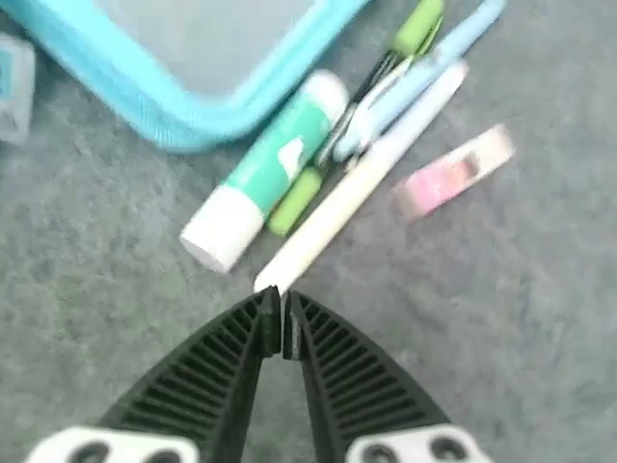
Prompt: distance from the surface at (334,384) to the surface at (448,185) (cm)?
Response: Roughly 11.8 centimetres.

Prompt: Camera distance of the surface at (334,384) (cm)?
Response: Roughly 9.4 centimetres.

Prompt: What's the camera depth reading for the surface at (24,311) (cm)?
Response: Roughly 13.4 centimetres.

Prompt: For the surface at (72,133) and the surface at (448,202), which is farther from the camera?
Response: The surface at (448,202).

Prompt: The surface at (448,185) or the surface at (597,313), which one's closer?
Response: The surface at (448,185).

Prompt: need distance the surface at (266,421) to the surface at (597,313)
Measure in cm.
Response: Roughly 17.8 centimetres.

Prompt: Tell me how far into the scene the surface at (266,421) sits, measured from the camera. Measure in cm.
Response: Roughly 15.2 centimetres.

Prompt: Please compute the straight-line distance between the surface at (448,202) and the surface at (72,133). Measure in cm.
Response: Roughly 15.6 centimetres.

